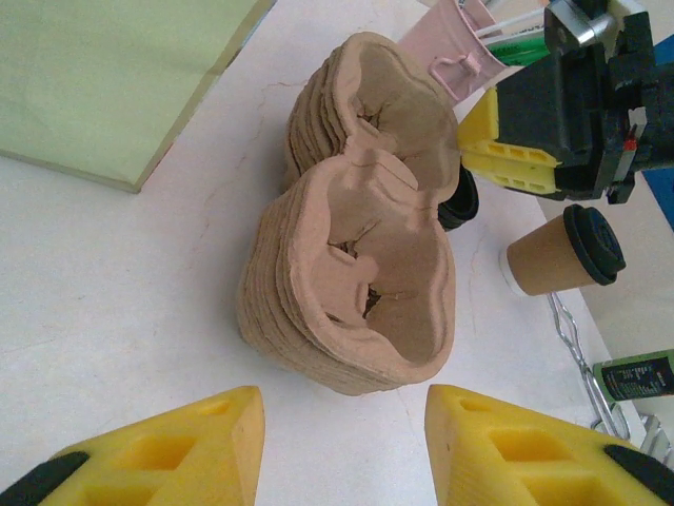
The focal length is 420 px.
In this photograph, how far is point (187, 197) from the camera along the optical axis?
0.812ft

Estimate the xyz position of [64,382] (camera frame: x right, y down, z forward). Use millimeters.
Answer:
(-117, 56, 175)

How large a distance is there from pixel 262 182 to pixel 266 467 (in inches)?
7.02

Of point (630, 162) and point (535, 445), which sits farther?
point (630, 162)

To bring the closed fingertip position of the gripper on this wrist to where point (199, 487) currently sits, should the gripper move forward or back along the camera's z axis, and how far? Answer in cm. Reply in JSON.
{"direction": "back", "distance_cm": 3.7}

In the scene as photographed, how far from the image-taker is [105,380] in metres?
0.185

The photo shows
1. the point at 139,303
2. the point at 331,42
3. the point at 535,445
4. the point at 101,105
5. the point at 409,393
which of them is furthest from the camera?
the point at 331,42

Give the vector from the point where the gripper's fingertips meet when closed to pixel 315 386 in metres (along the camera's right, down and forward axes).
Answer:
(-0.015, 0.047, 0.161)

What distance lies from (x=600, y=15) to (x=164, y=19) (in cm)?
24.4

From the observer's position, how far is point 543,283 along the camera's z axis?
442 millimetres

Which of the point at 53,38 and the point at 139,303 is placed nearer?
the point at 53,38

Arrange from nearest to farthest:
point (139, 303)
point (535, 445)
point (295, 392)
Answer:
point (535, 445) → point (139, 303) → point (295, 392)

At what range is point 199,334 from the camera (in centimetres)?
22.1

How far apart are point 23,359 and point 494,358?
1.185 feet

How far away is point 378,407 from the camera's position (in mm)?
279

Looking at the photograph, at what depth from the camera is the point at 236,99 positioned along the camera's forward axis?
0.305m

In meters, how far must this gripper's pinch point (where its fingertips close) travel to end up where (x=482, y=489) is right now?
0.039

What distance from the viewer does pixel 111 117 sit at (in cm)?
16.7

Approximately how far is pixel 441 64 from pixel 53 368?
0.371 meters

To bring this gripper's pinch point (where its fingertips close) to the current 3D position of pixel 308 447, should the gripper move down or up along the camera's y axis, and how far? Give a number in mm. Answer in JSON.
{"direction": "down", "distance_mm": 77}

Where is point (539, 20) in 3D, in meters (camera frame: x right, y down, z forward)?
(0.192, -0.220, 0.389)

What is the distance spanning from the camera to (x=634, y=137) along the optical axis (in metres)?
0.207

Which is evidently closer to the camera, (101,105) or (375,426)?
(101,105)

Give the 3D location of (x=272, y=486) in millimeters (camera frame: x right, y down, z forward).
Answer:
(-34, 122, 214)

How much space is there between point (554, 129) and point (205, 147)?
0.208 meters

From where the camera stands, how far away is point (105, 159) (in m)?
0.193

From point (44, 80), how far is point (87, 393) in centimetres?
12.7
